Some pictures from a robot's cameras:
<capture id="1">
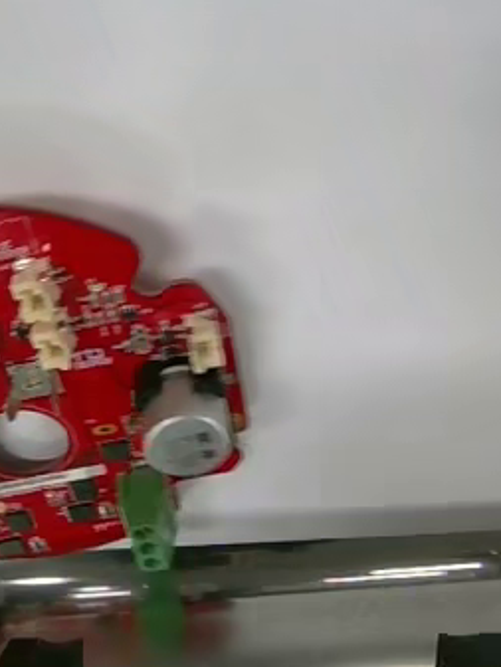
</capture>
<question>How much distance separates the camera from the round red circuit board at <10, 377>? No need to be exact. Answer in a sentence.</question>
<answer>The distance between the lens and the round red circuit board at <10, 377> is 15 cm.</answer>
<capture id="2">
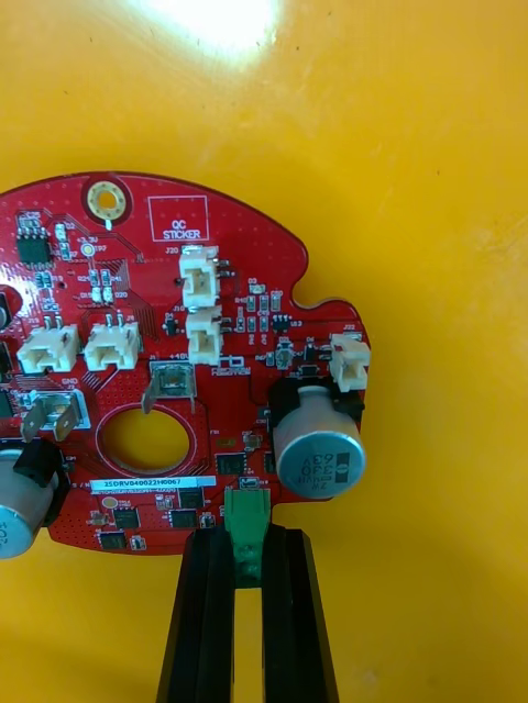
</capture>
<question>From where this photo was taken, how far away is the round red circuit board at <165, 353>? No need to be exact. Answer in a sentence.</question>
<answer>The round red circuit board at <165, 353> is at a depth of 9 cm.</answer>
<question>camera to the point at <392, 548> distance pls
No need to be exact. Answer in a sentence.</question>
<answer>From the lens, the point at <392, 548> is about 12 cm away.</answer>
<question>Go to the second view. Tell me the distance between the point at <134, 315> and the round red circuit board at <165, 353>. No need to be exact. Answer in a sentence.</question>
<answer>The segment joining the point at <134, 315> and the round red circuit board at <165, 353> has a length of 1 cm.</answer>
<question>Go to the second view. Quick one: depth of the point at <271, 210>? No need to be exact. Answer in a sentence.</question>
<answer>The distance from the camera to the point at <271, 210> is 9 cm.</answer>
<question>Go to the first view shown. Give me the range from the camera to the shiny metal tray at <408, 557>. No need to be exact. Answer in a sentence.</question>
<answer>The z-distance from the camera to the shiny metal tray at <408, 557> is 19 cm.</answer>
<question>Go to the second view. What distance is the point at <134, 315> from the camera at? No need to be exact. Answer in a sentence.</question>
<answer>Seen from the camera, the point at <134, 315> lies at a depth of 8 cm.</answer>
